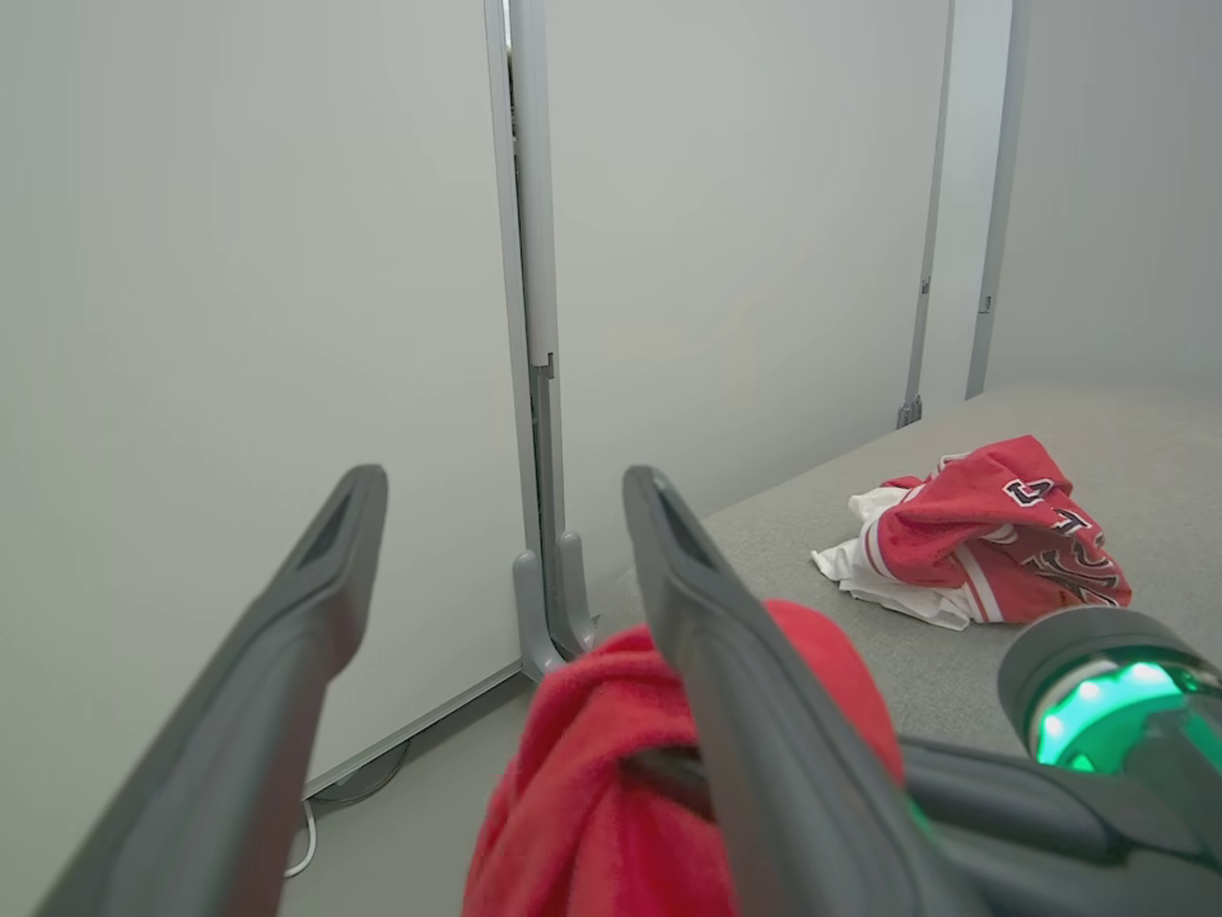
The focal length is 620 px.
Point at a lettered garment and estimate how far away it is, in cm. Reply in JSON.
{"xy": [997, 535], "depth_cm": 41.4}
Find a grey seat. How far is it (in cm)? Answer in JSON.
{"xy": [1212, 510], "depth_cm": 54.1}
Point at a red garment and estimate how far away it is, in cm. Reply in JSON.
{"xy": [588, 790], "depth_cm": 8.8}
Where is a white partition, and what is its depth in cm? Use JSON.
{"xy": [28, 317], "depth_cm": 47.0}
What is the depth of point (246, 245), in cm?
55.4
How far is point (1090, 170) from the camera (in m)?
1.04
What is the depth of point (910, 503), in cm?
45.5
